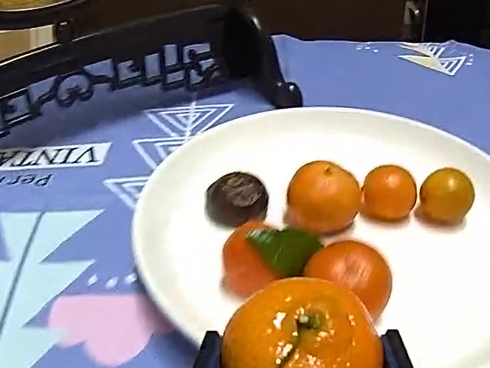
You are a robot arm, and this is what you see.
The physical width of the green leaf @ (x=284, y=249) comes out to 2.5 cm.
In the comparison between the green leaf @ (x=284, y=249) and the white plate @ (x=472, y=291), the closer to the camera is the green leaf.
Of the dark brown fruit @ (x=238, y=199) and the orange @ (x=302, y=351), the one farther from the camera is the dark brown fruit.
